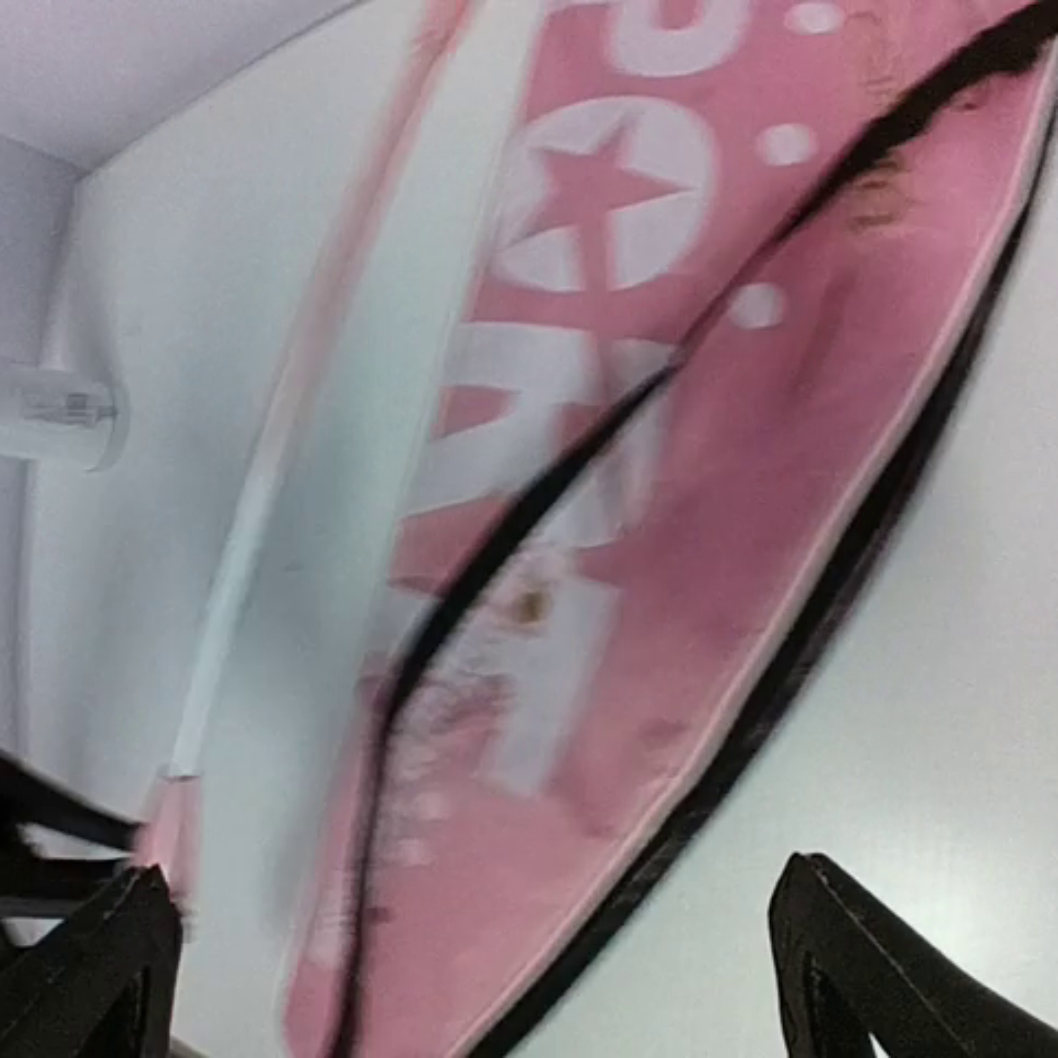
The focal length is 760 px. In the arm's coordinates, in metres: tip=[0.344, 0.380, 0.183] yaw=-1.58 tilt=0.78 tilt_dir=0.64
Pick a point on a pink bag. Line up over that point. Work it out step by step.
Pink bag: at (602, 627)
Going straight down, the gripper lands at: (741, 734)
Error right in the picture ≈ -0.047 m
Error up in the picture ≈ 0.040 m
Picture right, in the arm's axes = (cos(yaw), sin(yaw)) = (cos(-1.58), sin(-1.58)) = (-0.009, -1.000)
Picture up, in the arm's axes = (-sin(yaw), cos(yaw)) = (1.000, -0.009)
Move = error right * picture right + error up * picture up = -0.047 * (-0.009, -1.000) + 0.040 * (1.000, -0.009) = (0.040, 0.047) m
Goal = tip + move = (0.344, 0.380) + (0.040, 0.047) = (0.384, 0.427) m
Length of the move = sqrt(0.040^2 + 0.047^2) = 0.062 m
Lined up already (within 0.02 m)? 0.062 >= 0.02, so no
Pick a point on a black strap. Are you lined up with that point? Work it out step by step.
Black strap: at (1003, 49)
Going straight down, the gripper lands at: (741, 734)
Error right in the picture ≈ 0.138 m
Error up in the picture ≈ 0.242 m
Picture right, in the arm's axes = (cos(yaw), sin(yaw)) = (cos(-1.58), sin(-1.58)) = (-0.009, -1.000)
Picture up, in the arm's axes = (-sin(yaw), cos(yaw)) = (1.000, -0.009)
Move = error right * picture right + error up * picture up = 0.138 * (-0.009, -1.000) + 0.242 * (1.000, -0.009) = (0.241, -0.140) m
Goal = tip + move = (0.344, 0.380) + (0.241, -0.140) = (0.585, 0.240) m
Length of the move = sqrt(0.241^2 + (-0.140)^2) = 0.279 m
Lined up (within 0.02 m)? 0.279 >= 0.02, so no
